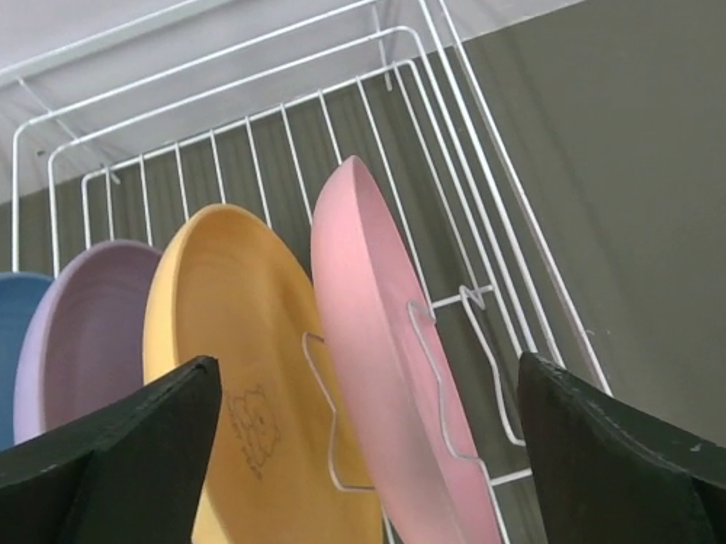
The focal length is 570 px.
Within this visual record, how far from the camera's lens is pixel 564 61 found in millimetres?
422

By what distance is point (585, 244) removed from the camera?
36.9 cm

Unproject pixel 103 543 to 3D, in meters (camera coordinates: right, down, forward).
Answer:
(-0.040, 0.042, 0.085)

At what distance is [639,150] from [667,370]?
0.496ft

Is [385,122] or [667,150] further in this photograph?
[385,122]

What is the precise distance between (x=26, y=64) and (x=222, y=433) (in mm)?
296

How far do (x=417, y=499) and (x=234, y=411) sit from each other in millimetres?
103

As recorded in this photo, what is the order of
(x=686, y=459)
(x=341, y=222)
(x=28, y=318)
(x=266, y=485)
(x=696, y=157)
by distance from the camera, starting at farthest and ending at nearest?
(x=696, y=157)
(x=28, y=318)
(x=266, y=485)
(x=341, y=222)
(x=686, y=459)

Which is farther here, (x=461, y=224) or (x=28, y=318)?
(x=461, y=224)

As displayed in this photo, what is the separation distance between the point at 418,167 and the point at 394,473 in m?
0.277

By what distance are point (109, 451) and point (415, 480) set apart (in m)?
0.108

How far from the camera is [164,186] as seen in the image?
0.451 m

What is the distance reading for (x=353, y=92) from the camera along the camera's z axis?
447mm

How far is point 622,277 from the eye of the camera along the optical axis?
35.7cm

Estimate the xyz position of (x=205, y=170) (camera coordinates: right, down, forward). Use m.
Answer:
(-0.124, -0.080, 0.449)

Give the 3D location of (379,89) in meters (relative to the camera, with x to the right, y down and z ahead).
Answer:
(0.013, -0.141, 0.444)

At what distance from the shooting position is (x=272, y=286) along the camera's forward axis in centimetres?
30.3

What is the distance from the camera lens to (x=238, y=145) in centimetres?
45.1

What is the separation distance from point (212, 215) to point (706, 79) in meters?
0.354

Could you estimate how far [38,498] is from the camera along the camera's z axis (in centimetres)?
6.9

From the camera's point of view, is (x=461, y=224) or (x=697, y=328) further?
(x=461, y=224)

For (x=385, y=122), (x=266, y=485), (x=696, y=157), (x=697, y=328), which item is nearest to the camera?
(x=266, y=485)

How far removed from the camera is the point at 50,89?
39.5 centimetres
